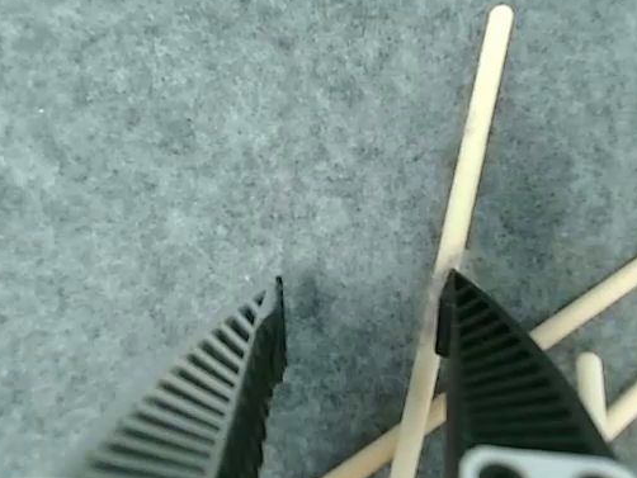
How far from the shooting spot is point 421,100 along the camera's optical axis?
5.79 inches

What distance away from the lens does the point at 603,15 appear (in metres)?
0.154

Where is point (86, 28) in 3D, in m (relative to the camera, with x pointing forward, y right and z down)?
(0.129, -0.051, -0.047)

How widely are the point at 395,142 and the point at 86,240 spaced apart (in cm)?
7.8

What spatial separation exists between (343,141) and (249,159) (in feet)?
0.078

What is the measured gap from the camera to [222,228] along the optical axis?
0.140m

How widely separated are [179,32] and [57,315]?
0.231 ft

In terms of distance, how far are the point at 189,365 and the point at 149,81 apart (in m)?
0.069

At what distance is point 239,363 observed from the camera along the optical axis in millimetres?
103

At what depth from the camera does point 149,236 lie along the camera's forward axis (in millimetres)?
136

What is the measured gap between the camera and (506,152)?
15.4 centimetres

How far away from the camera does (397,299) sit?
15.0cm

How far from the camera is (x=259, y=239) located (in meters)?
0.142

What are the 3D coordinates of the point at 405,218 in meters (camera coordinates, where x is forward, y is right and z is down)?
(0.149, 0.023, -0.005)

